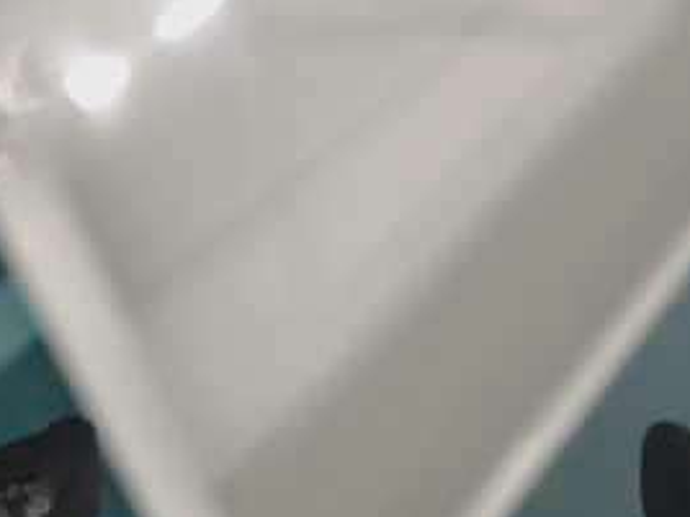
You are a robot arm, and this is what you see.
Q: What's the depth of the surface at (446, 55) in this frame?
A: About 35.3 centimetres.
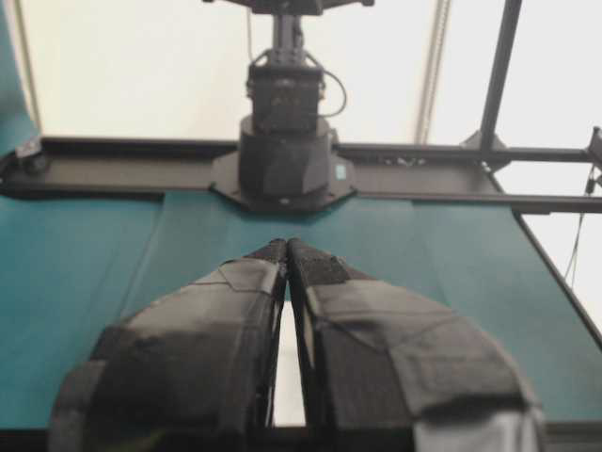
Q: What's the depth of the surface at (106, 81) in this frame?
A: About 131.0 centimetres.
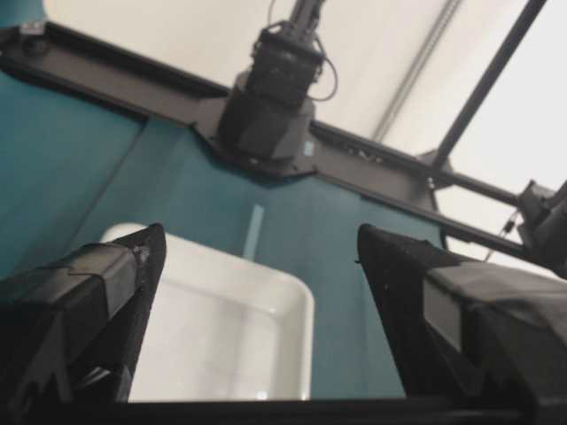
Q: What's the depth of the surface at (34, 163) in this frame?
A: About 63.3 centimetres.
